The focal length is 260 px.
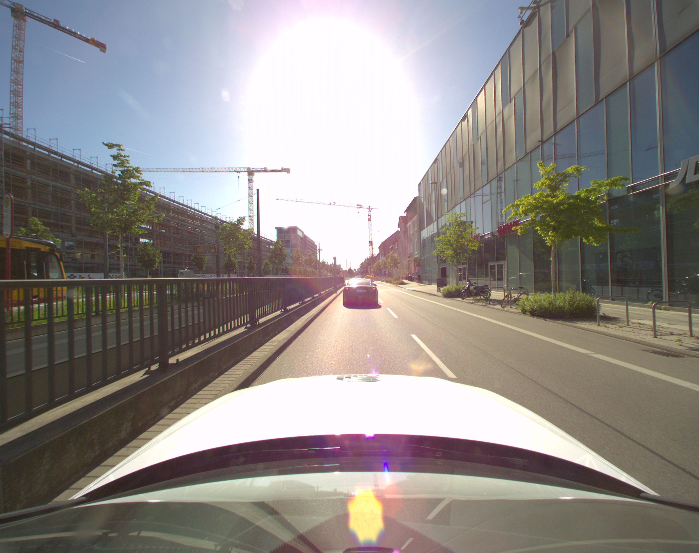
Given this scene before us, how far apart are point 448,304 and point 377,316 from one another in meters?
6.00

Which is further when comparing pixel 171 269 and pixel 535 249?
pixel 171 269

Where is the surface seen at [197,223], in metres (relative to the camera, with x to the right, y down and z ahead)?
(-44.37, -14.39, 73.90)

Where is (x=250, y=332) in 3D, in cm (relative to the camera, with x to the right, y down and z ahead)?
(-192, 105, 482)

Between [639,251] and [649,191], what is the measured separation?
95.3 ft

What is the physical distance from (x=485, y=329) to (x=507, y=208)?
668 cm

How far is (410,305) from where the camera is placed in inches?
544

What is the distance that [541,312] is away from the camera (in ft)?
31.5

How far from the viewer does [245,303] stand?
199 inches

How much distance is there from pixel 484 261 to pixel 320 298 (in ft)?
53.7

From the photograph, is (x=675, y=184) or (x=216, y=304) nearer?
(x=216, y=304)

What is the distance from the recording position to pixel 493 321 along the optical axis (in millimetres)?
8744

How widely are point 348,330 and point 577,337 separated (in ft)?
19.2

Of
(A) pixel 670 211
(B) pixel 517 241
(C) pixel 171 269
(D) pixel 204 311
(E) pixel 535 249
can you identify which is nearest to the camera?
(D) pixel 204 311

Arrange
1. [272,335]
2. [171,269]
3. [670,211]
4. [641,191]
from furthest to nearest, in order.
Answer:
1. [171,269]
2. [670,211]
3. [641,191]
4. [272,335]

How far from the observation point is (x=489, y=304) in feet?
45.1

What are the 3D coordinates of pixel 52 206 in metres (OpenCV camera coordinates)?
(-43.97, -9.85, 38.08)

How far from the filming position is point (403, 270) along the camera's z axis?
63477mm

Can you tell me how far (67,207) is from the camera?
41.0 meters

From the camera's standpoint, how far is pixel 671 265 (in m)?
9.45

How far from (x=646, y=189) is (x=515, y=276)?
965 centimetres

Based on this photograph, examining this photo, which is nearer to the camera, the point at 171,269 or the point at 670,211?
the point at 670,211

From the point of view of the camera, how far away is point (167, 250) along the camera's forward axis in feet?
202
